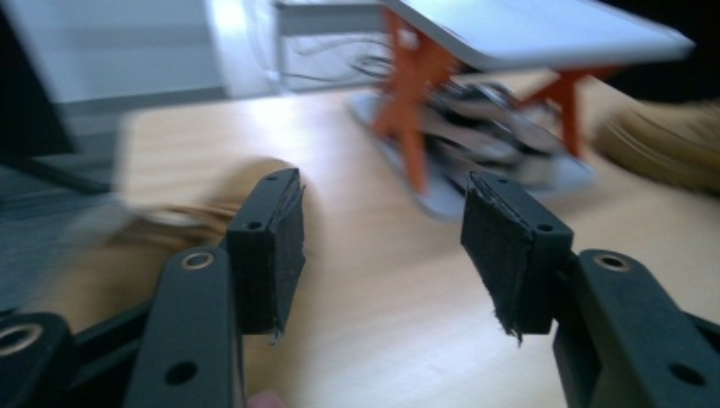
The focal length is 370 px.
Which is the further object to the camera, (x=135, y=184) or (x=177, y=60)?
(x=177, y=60)

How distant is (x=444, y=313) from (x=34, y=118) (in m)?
1.29

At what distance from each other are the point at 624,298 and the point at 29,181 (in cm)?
158.1

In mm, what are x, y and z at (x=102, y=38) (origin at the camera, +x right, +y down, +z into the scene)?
(-987, -637, 1404)

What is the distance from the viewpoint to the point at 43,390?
0.05m

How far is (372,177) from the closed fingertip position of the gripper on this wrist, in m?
0.31

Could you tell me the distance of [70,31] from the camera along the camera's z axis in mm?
1352

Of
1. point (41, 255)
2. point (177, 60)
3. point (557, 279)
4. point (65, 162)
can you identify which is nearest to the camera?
point (557, 279)

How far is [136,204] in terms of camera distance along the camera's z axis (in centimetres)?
35.7

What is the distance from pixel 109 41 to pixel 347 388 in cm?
169.4

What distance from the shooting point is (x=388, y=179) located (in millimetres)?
421

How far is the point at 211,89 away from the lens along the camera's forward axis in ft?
5.57

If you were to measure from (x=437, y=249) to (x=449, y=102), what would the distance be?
9.34 inches

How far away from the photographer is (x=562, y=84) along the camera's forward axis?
1.486 ft

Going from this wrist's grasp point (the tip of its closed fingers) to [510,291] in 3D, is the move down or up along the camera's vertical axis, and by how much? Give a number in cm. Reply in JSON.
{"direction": "down", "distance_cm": 2.4}

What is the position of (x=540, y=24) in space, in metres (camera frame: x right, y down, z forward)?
(0.165, -0.164, 0.334)

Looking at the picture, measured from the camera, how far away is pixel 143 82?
1566 mm

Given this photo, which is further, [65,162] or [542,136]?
[65,162]

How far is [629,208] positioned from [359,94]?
0.38 metres

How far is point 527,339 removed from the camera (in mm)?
290

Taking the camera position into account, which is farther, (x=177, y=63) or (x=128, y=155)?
(x=177, y=63)

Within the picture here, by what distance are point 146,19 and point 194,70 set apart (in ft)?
0.84

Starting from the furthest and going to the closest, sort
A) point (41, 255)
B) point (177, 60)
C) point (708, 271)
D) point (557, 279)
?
point (177, 60), point (41, 255), point (708, 271), point (557, 279)

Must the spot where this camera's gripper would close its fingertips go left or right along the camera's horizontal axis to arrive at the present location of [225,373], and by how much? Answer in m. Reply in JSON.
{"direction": "left", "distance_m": 0.023}

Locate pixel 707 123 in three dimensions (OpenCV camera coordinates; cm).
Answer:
(39.1, -9.1, 41.2)

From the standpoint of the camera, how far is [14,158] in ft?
3.41

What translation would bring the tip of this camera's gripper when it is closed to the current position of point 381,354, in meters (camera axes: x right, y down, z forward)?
(0.011, 0.115, 0.163)
